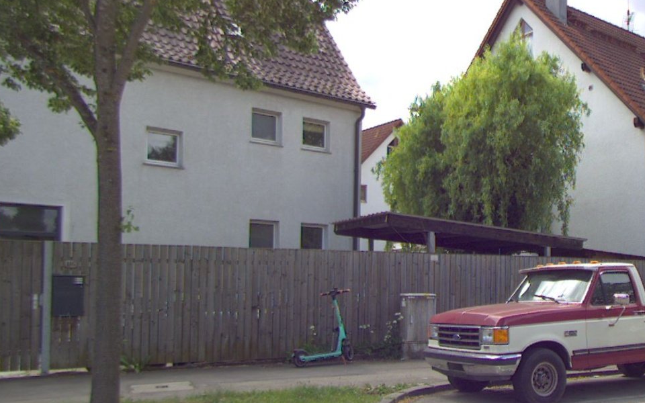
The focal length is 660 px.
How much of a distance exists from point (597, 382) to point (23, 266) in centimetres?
848

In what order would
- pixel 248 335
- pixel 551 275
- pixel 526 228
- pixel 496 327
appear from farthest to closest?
pixel 526 228
pixel 248 335
pixel 551 275
pixel 496 327

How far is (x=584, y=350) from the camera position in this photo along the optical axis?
318 inches

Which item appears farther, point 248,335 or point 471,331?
point 248,335

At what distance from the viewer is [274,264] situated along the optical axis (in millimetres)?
11631

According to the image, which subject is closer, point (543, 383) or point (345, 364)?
point (543, 383)

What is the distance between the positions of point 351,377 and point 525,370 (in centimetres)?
291

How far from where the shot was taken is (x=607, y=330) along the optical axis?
820cm

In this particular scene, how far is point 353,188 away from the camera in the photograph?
18.5 metres

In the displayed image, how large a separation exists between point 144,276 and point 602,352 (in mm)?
7022

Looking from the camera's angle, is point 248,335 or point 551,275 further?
point 248,335

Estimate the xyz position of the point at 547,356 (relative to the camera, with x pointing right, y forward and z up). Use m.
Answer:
(2.82, 7.89, -1.87)

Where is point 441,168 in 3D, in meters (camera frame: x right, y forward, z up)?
(3.23, 17.78, 0.88)

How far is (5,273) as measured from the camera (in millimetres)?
10356

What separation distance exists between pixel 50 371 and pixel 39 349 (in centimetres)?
37

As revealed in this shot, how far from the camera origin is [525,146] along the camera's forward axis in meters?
16.6

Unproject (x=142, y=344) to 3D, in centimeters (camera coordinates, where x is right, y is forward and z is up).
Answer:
(-273, 1082, -215)

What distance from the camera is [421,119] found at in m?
18.6

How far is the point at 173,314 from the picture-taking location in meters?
11.0

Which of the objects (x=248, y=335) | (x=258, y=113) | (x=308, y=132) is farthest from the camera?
(x=308, y=132)

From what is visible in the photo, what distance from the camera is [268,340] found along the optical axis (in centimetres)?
1146

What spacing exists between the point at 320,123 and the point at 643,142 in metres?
9.74

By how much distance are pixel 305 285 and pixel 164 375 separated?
2793mm
